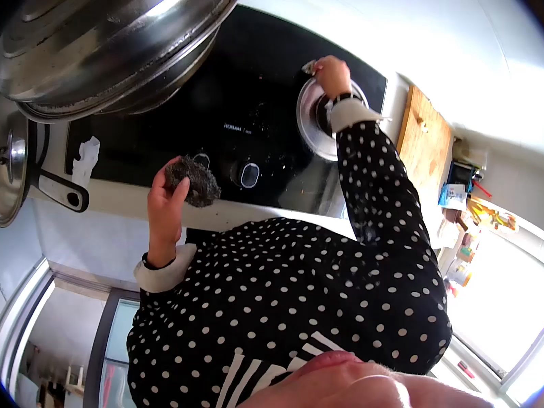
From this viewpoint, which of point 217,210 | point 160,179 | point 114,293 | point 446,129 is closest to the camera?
point 160,179

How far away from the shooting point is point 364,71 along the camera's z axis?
17.27 inches

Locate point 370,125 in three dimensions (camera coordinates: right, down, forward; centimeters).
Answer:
(16.8, -13.5, 31.2)

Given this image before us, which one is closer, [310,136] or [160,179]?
[160,179]

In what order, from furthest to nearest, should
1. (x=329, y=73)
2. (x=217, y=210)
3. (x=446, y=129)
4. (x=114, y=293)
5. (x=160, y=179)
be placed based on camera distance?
(x=114, y=293)
(x=446, y=129)
(x=217, y=210)
(x=329, y=73)
(x=160, y=179)

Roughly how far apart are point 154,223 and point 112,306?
143.7cm

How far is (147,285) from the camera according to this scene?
0.900ft

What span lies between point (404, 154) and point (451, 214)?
0.600 m

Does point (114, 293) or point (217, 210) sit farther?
point (114, 293)

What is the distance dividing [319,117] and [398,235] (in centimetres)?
31.2

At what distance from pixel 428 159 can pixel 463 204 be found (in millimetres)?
371

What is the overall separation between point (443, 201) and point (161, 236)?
109.0 centimetres

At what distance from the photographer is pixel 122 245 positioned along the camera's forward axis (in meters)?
1.152

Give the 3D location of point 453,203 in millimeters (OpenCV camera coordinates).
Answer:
(858, -6, 704)

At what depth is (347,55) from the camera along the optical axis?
0.414m

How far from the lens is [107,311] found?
0.985m

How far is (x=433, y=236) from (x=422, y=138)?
63.6 cm

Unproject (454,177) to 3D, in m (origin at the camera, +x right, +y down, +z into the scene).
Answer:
(0.898, -0.138, 0.726)

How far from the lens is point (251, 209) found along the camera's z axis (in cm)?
46.8

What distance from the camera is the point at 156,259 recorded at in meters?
0.273

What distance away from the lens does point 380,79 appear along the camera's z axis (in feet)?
1.502

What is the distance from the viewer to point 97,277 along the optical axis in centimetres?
108.5
